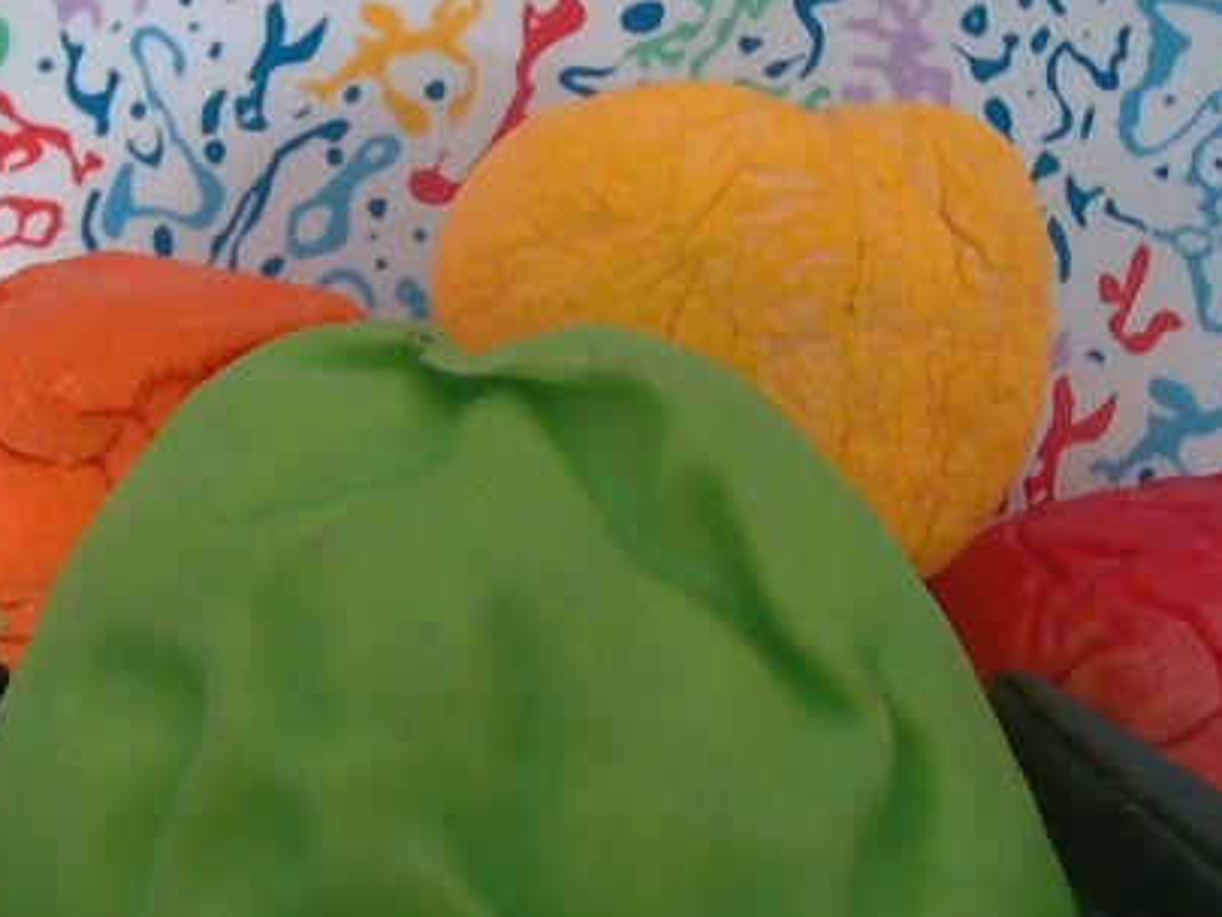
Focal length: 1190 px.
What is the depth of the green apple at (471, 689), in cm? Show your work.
Physical size ≈ 6.2 cm
Edges: (7, 689), (982, 689)
Apparent size = 982 - 7 = 975 px
Distance from the camera = focal length * physical size / apparent size = 1190 * 6.2 / 975 = 7.6 cm
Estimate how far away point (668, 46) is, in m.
0.167
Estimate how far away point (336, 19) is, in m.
0.169
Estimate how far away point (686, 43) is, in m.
0.167
